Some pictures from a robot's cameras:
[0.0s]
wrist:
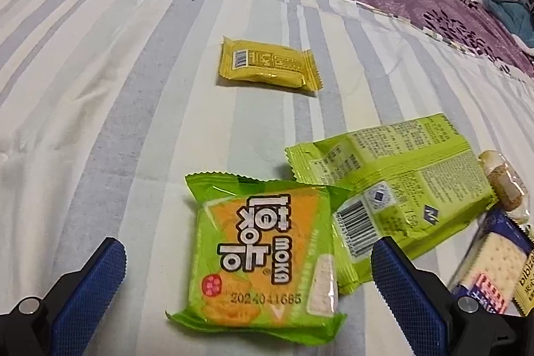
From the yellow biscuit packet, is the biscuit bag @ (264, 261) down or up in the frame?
down
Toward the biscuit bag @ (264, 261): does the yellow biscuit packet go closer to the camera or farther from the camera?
closer
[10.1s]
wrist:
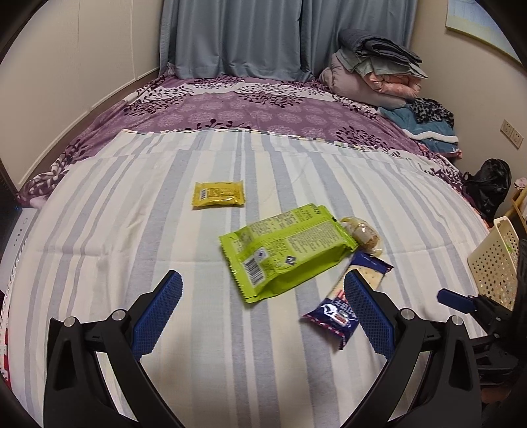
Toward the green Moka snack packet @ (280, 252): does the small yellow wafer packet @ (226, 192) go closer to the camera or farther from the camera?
closer
